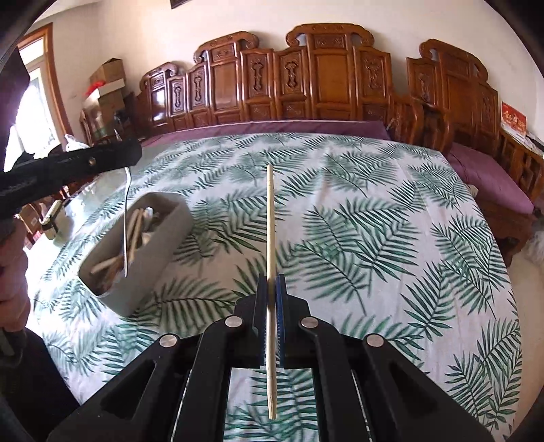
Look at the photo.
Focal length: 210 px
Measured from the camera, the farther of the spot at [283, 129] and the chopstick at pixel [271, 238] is the spot at [283, 129].
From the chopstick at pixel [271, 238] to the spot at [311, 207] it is 20 cm.
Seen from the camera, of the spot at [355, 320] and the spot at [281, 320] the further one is the spot at [355, 320].
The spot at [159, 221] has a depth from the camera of 35 cm.
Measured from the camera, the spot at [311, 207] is 33 cm away.
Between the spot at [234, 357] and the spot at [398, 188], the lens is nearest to the spot at [234, 357].
